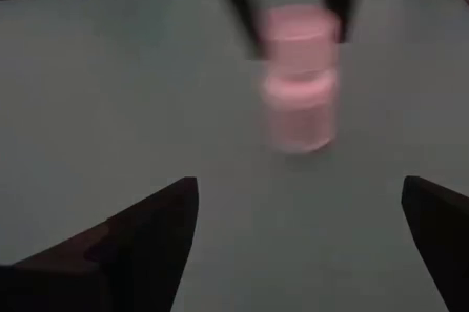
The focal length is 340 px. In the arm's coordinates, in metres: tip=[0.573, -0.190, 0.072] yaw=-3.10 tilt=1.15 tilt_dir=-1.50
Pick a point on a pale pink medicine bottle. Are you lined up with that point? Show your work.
Pale pink medicine bottle: pixel (298, 84)
Spot straight below the gripper: (302, 279)
Offset right in the picture: about 0.002 m
Offset up in the picture: about 0.076 m
Picture right, in the arm's axes = (cos(yaw), sin(yaw)) = (cos(-3.10), sin(-3.10)) = (-0.999, -0.042)
Picture up, in the arm's axes = (-sin(yaw), cos(yaw)) = (0.042, -0.999)
Move = offset right * picture right + offset up * picture up = 0.002 * (-0.999, -0.042) + 0.076 * (0.042, -0.999) = (0.001, -0.076) m
Target = tip + move = (0.573, -0.190) + (0.001, -0.076) = (0.574, -0.266) m
Length of the move = sqrt(0.001^2 + (-0.076)^2) = 0.076 m
Lined up (within 0.02 m)? 0.076 >= 0.02, so no
